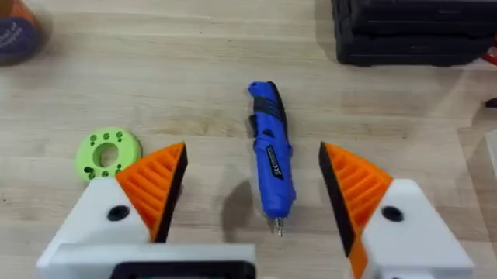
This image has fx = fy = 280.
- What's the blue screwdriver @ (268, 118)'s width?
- 48 millimetres
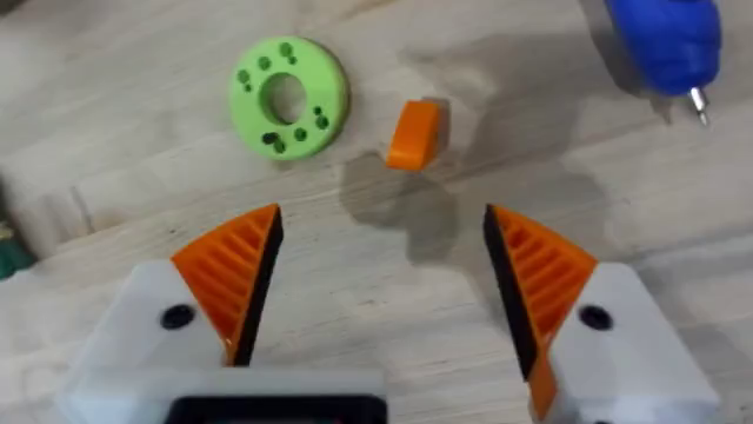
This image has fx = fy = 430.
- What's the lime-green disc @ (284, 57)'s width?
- 90 millimetres
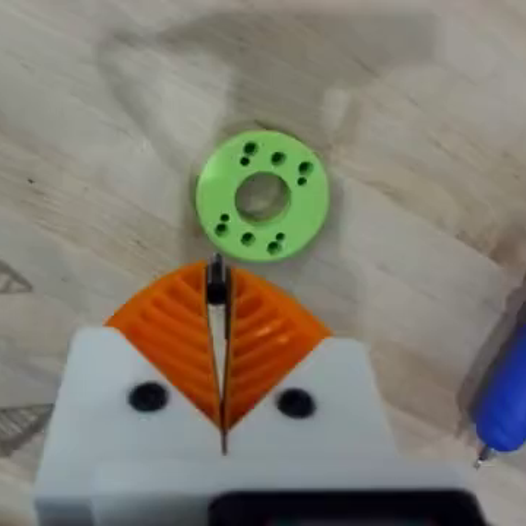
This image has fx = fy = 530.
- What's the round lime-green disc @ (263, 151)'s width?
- 87 millimetres
